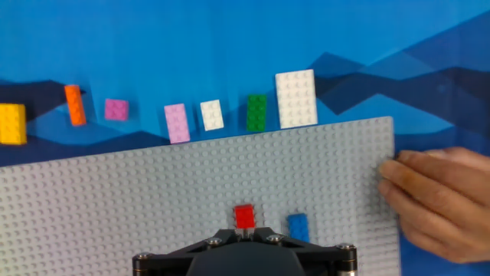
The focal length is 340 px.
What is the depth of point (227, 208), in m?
0.318
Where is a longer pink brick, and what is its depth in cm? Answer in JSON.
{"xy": [176, 116], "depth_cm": 29.7}
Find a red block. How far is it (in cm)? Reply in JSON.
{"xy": [243, 211], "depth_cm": 31.1}
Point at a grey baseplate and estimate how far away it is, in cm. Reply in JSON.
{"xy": [97, 208], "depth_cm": 31.3}
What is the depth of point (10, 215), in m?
0.307
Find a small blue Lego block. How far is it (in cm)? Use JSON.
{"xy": [296, 219], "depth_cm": 31.3}
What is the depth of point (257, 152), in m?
0.313
